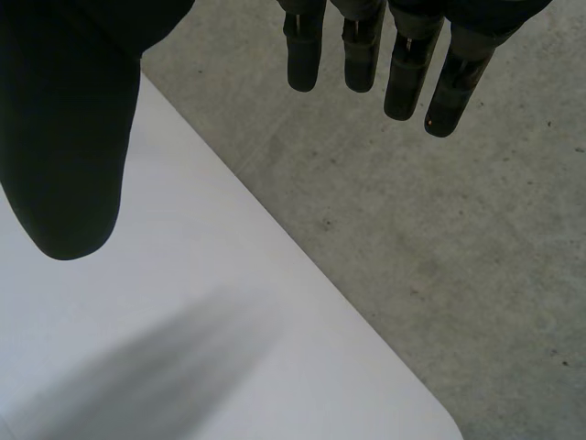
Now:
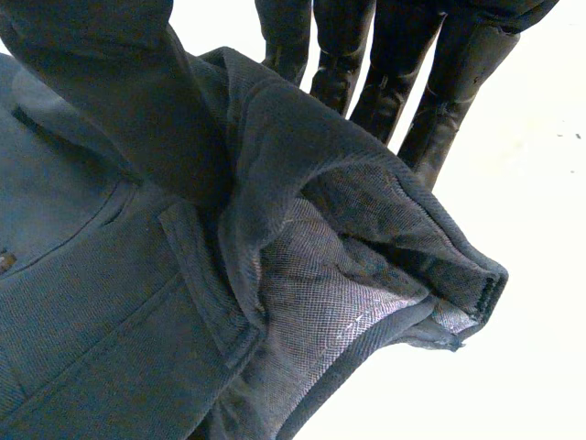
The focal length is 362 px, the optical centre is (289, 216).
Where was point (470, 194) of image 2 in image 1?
[330, 88]
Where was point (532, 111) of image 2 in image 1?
out of view
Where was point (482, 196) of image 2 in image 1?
[341, 89]
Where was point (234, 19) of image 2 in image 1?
out of view
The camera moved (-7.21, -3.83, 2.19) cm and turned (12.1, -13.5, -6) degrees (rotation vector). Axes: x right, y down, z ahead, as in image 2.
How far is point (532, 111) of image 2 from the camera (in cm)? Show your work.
Match in image 1: out of view, so can't triangulate
Depth: about 59.8 cm
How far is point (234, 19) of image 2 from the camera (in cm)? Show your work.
Match in image 1: out of view, so can't triangulate
Depth: about 82.1 cm
